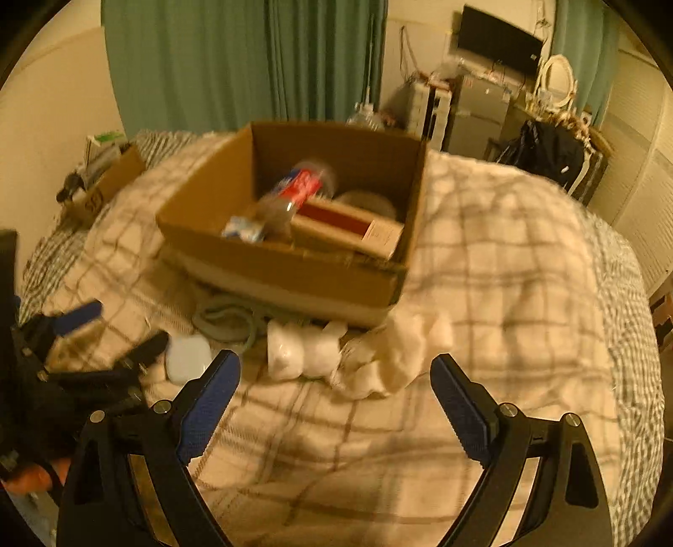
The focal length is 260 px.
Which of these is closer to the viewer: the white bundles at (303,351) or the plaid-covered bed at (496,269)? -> The white bundles is closest.
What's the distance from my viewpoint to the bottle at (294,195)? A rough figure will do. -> About 259 mm.
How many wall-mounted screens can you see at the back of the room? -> Just one
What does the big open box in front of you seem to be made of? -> Brown cardboard
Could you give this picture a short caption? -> An open box of assorted items sits on a checked bedspread, with a few loose things in front of it.
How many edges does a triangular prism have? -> A triangular prism has nine edges.
